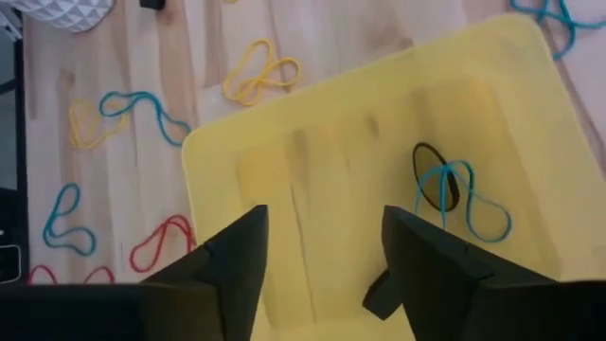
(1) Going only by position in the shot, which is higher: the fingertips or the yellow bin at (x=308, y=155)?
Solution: the yellow bin at (x=308, y=155)
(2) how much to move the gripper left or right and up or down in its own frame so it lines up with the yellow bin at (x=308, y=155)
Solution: left 0.5 cm, down 3.1 cm
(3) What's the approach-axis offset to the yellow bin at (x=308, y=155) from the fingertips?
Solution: 17.1 cm
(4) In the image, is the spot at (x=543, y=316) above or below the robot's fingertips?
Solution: below
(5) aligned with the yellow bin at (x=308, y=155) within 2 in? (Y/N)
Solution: Y
